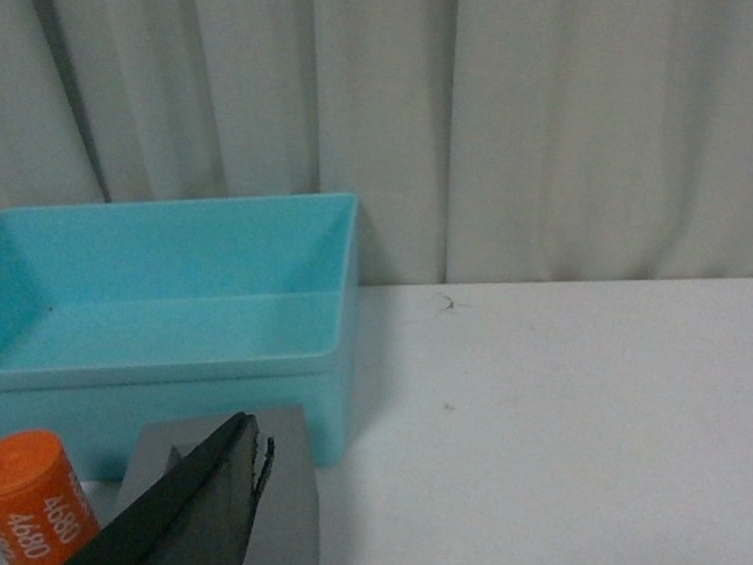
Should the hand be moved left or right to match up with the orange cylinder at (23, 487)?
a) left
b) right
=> a
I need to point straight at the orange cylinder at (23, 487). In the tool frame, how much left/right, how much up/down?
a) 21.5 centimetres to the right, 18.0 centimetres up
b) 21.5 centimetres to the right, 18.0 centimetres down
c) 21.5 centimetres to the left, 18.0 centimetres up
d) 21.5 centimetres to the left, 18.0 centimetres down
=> d
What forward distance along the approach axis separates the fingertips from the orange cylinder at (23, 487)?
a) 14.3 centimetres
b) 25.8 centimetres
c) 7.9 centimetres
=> a
